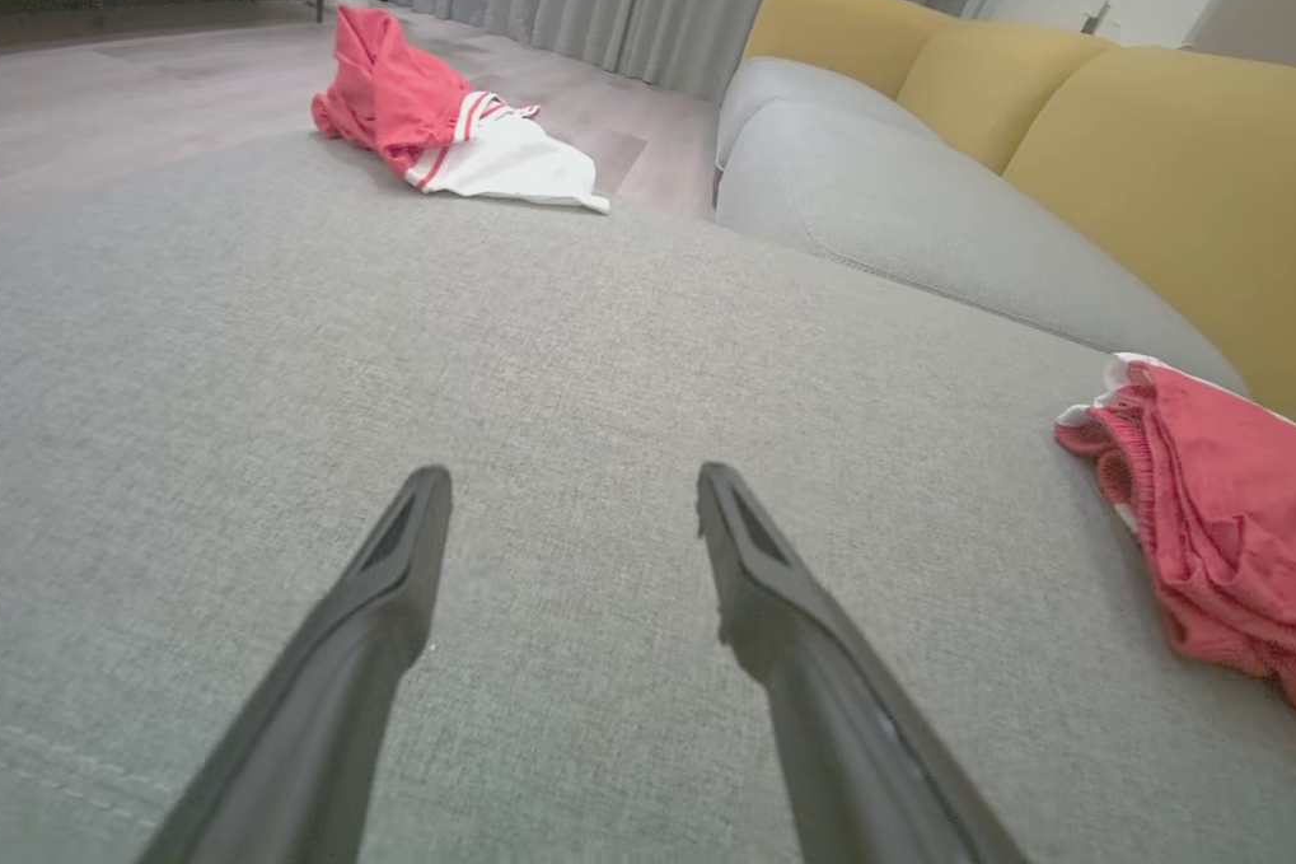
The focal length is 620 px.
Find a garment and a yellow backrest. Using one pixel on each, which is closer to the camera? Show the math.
Garment: at (466, 146), depth ≈ 39.0 cm
Yellow backrest: at (1201, 155), depth ≈ 88.2 cm
Compare the depths: 39.0 < 88.2
Closer: garment
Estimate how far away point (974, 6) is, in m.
2.784
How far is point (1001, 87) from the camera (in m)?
1.561
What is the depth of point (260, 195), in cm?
32.8
